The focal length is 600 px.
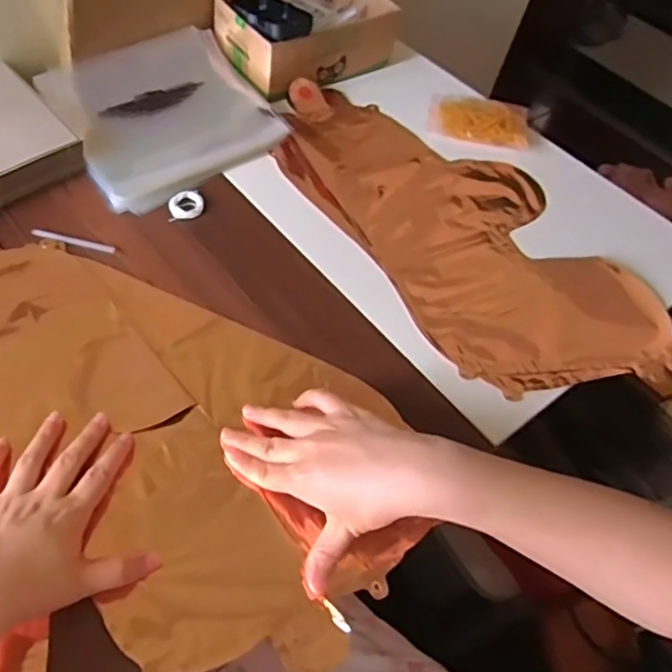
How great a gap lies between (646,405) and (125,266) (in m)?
0.59

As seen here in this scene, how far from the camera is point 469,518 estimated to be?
37.5 centimetres

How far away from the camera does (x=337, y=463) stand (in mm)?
382

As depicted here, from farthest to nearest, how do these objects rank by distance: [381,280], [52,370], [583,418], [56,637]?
[583,418]
[381,280]
[52,370]
[56,637]

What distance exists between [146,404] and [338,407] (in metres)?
0.15

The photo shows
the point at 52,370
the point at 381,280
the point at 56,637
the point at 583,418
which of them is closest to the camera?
the point at 56,637

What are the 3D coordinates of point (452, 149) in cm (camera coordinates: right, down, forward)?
(12.4, -20.7, 68.6)

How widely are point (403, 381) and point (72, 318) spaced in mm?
278

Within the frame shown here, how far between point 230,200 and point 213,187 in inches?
1.01

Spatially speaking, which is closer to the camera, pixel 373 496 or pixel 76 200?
pixel 373 496

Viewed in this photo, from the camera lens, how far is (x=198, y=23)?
0.69m

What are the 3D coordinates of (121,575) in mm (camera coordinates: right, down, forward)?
(-137, 152, 368)

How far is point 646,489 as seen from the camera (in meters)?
0.80

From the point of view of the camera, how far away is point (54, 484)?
1.259 ft

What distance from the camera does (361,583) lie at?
0.42 metres

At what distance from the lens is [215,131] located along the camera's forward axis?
63.1cm

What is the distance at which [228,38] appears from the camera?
0.68 m

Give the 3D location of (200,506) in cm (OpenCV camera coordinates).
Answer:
(-9.7, 11.9, 41.5)

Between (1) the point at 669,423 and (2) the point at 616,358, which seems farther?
(1) the point at 669,423

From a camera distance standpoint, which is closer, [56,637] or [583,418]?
[56,637]

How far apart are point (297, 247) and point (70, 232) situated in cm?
21.4

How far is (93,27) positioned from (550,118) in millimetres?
2230

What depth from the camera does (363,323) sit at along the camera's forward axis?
530 millimetres
